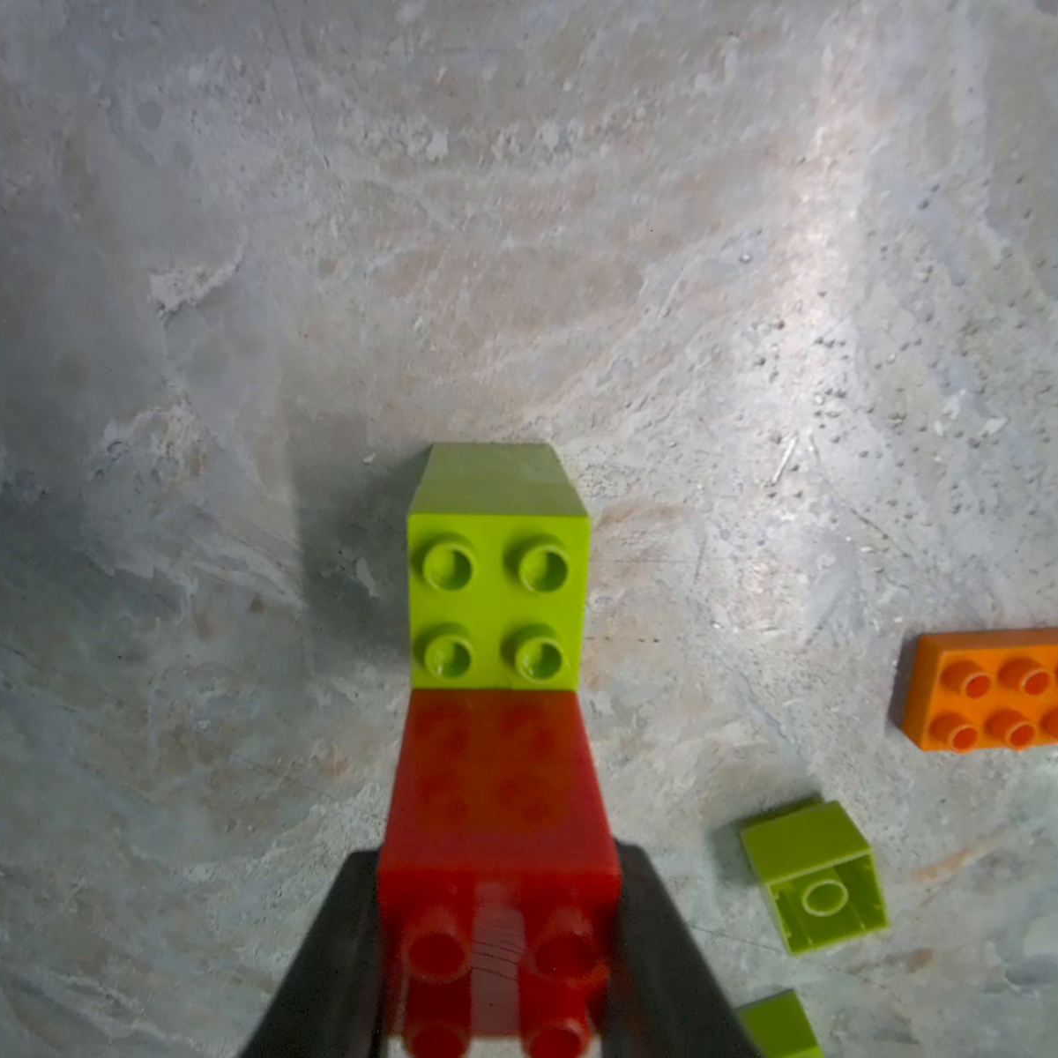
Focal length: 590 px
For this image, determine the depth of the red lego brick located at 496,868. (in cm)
about 7.8 centimeters
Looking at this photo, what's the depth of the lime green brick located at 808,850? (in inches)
about 7.0 inches
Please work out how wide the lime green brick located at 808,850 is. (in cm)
about 3.2 centimeters
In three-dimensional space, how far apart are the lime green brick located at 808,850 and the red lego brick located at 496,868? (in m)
about 0.147 meters
